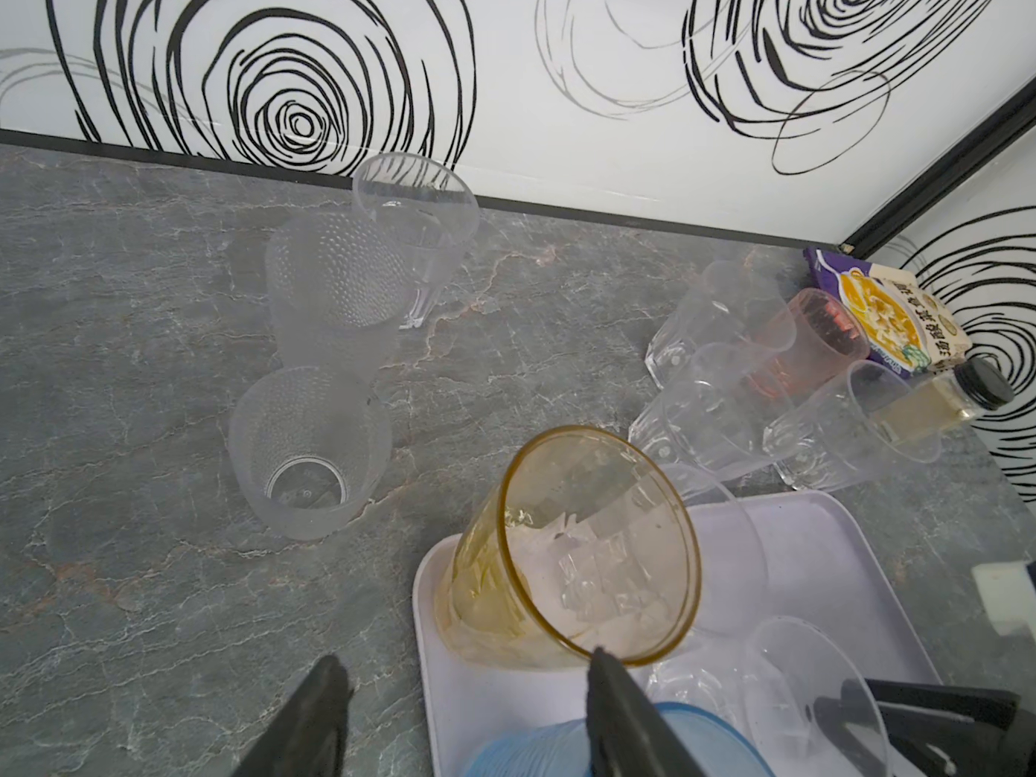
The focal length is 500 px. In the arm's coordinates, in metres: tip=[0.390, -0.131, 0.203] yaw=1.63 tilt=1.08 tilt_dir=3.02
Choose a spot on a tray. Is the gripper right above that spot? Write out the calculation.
Tray: pixel (829, 585)
Spot straight below the gripper: (339, 721)
Error right in the image ≈ 0.365 m
Error up in the image ≈ 0.085 m
Image right, in the arm's axes = (cos(yaw), sin(yaw)) = (cos(1.63), sin(1.63)) = (-0.059, 0.998)
Image up, in the arm's axes = (-sin(yaw), cos(yaw)) = (-0.998, -0.059)
Move = error right × image right + error up × image up = 0.365 × (-0.059, 0.998) + 0.085 × (-0.998, -0.059) = (-0.106, 0.359) m
Target = tip + move = (0.390, -0.131) + (-0.106, 0.359) = (0.284, 0.228) m
Distance to move = √((-0.106)² + 0.359²) = 0.374 m
Lined up (within 0.02 m)? 0.374 ≥ 0.02, so no
